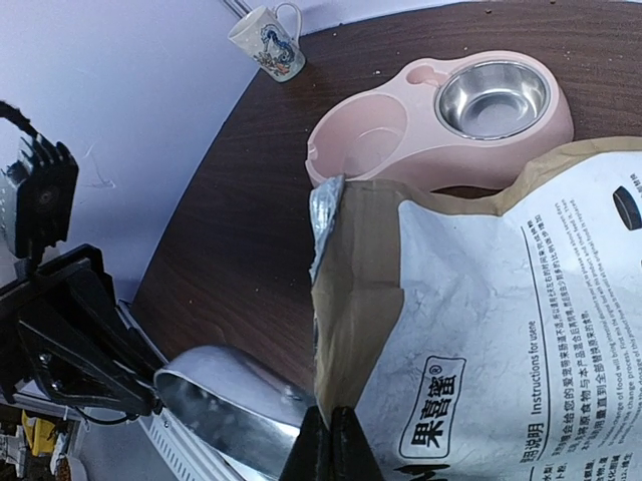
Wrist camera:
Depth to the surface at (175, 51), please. 616 millimeters
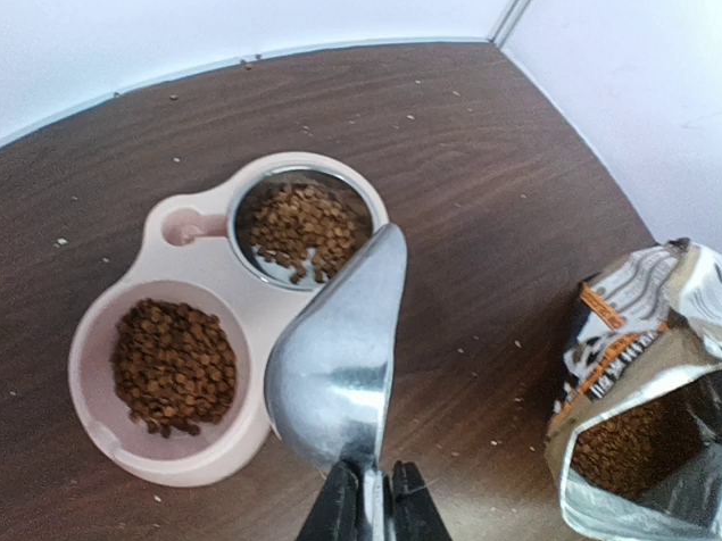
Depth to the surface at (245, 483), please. 243 millimeters
